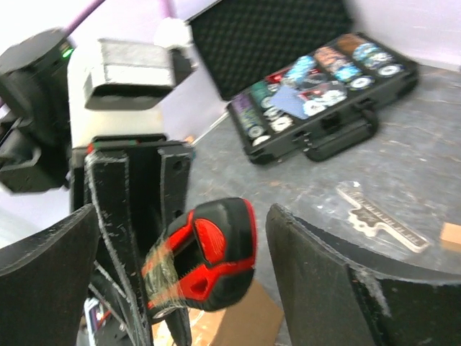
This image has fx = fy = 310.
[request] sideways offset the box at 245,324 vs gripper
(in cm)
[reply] right 7.2
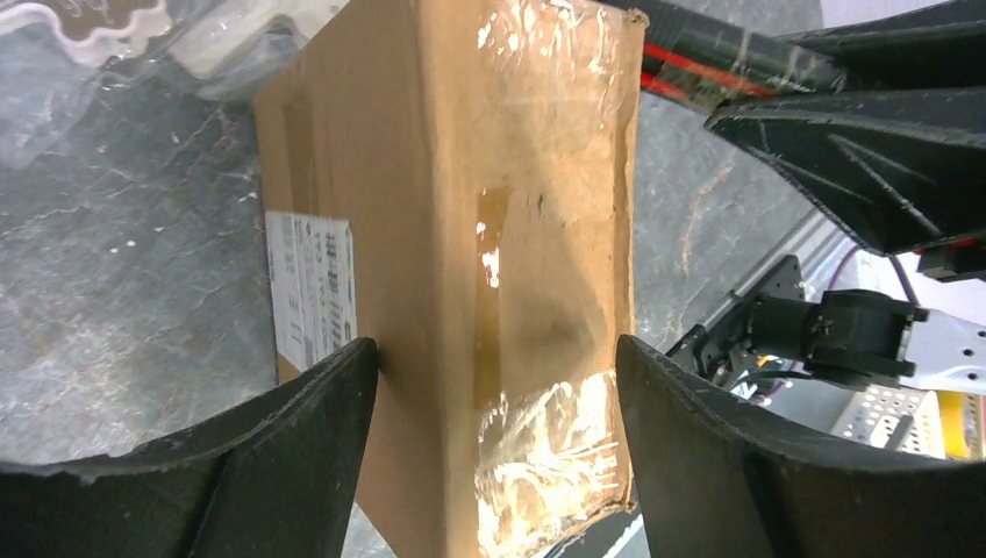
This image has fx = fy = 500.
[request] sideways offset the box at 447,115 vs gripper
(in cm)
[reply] left 1.0
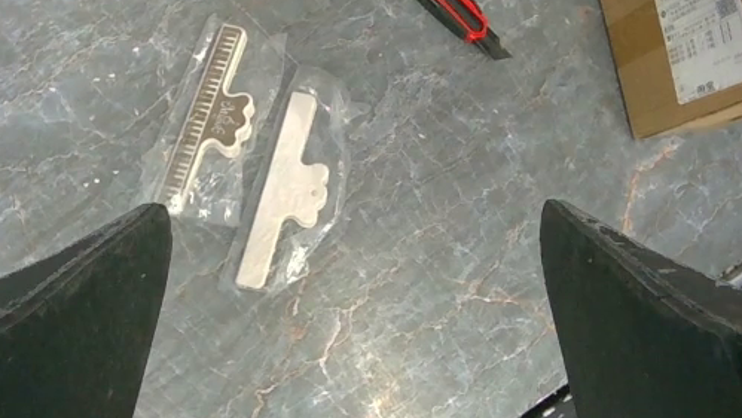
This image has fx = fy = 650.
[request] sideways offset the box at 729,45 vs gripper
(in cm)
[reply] right 27.8
